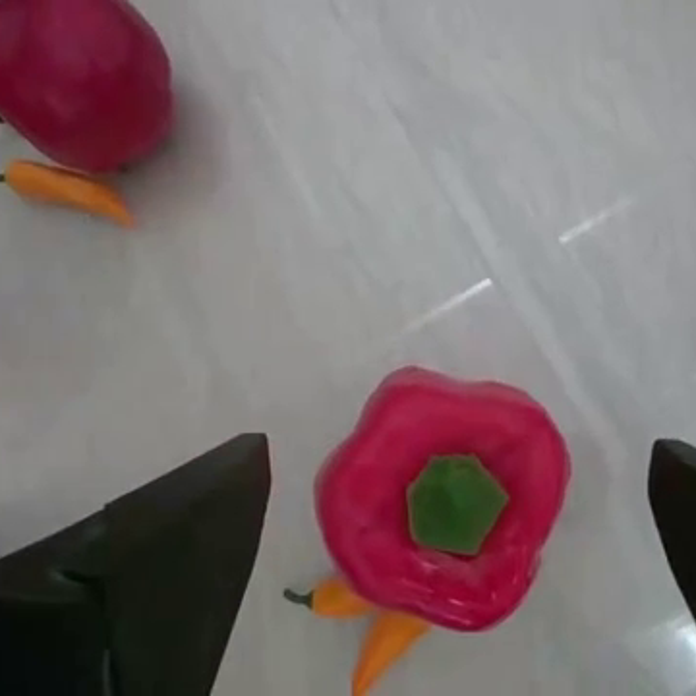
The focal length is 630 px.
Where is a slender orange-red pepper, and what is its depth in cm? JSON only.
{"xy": [49, 184], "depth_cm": 25.8}
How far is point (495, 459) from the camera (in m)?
0.177
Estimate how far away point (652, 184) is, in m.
0.248
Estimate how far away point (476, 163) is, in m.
0.255
